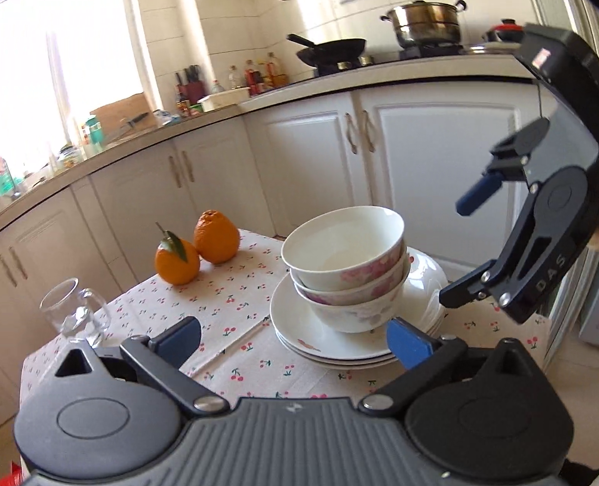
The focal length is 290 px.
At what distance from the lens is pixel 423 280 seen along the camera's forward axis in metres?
0.288

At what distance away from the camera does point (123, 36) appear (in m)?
1.154

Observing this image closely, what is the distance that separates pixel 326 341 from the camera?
26.8 cm

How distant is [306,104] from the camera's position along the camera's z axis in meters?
0.985

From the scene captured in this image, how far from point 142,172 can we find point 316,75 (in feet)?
2.715

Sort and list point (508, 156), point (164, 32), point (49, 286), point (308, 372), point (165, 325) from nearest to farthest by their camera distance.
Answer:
point (508, 156) → point (308, 372) → point (165, 325) → point (49, 286) → point (164, 32)

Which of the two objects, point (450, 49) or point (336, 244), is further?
point (450, 49)

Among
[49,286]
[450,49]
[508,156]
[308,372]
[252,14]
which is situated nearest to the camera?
[508,156]

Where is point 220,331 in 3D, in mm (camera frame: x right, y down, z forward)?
(-99, 111, 337)

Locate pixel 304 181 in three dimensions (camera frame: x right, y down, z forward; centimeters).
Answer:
(2.1, -26.7, 121.7)

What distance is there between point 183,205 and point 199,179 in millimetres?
136

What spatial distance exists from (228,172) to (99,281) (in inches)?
30.04

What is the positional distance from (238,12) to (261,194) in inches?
47.67

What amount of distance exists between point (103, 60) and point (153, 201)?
3.532 ft

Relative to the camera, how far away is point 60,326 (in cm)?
30.0

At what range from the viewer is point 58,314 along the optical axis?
292mm

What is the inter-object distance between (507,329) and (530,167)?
178 millimetres

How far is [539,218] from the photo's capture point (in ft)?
0.359

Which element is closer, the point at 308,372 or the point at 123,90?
the point at 308,372

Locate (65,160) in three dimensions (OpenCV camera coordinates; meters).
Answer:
(-1.166, -0.429, 1.038)

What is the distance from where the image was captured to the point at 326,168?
1.088 m

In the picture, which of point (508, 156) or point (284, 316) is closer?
point (508, 156)

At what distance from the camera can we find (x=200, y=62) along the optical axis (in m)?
1.376
